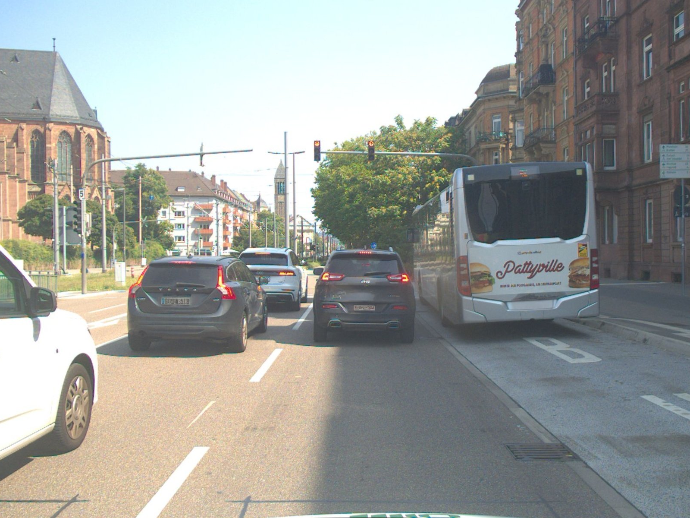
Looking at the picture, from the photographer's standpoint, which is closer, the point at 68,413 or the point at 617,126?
the point at 68,413

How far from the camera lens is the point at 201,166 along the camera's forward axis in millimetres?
29256

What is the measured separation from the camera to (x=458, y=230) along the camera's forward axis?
479 inches

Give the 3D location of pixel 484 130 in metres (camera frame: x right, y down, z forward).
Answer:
(13.72, -12.04, 68.21)

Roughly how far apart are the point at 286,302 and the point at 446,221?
639cm

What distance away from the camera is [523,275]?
39.6ft

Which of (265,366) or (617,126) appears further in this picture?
(617,126)

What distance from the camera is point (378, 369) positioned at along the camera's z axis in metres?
9.58

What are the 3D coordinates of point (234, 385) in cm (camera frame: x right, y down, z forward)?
(-132, 144, 839)

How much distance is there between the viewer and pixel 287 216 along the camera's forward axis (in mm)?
50656

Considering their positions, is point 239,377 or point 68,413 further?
point 239,377

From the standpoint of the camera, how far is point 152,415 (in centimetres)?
674

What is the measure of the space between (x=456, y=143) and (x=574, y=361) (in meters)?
71.2

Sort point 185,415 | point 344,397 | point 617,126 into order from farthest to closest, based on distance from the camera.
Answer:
point 617,126
point 344,397
point 185,415

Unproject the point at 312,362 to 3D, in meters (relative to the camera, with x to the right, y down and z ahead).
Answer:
(-0.49, 1.45, 10.29)

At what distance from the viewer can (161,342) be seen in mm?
11153

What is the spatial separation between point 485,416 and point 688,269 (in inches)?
918

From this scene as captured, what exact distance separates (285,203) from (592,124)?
2346 cm

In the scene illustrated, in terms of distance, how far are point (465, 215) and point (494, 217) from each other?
57cm

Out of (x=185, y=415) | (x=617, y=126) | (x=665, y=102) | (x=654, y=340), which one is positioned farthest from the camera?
(x=617, y=126)

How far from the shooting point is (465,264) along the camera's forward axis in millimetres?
12168

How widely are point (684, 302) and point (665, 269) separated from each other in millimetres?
11355

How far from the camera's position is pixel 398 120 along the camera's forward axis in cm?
7549
